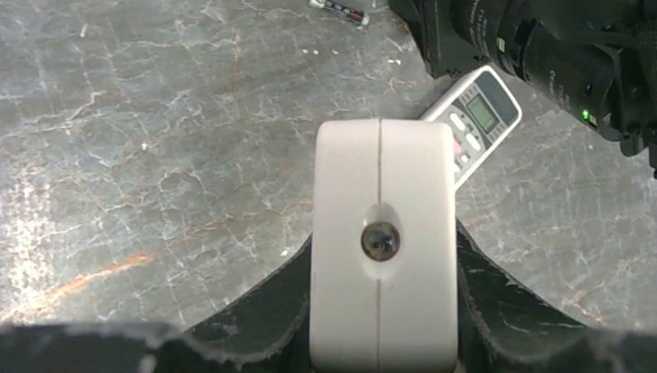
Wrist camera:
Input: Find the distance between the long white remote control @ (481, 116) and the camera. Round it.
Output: roughly 40 cm
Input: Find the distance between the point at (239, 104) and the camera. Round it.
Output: roughly 36 cm
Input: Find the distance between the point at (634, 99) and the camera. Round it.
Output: roughly 21 cm
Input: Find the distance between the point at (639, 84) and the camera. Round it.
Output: roughly 20 cm
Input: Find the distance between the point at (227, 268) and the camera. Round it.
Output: roughly 36 cm
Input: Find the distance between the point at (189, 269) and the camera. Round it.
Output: roughly 35 cm
